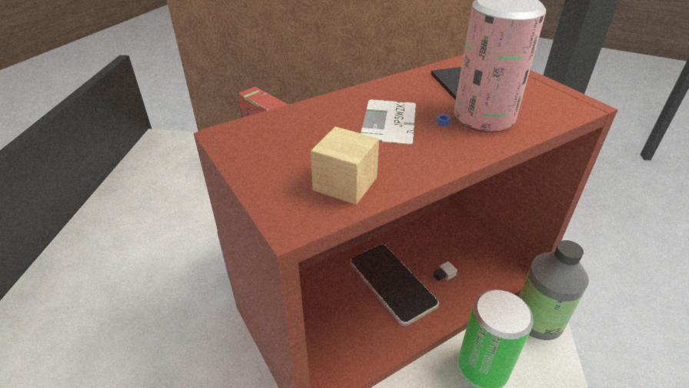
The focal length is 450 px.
**Question:** Tell me which of the cube at (344, 165) and the can at (497, 62) sits nearer to the lens.
**Answer:** the cube

**Question:** The surface at (504, 271) and the bottle at (554, 289): distance in cm?
**Answer:** 13.4 centimetres

**Question:** is the surface at (662, 176) nearer to camera compared to the bottle at (554, 289)
(Y/N)
**Answer:** N

**Question:** If I'm looking through this camera, how far away is the card at (390, 121) in cm?
**Answer:** 49.0 centimetres

**Question:** The surface at (504, 271) — depth in cm?
**Answer:** 69.4 centimetres

**Question:** Can you tell how far the surface at (307, 50) is from the camera in cm?
**Answer:** 115.6 centimetres

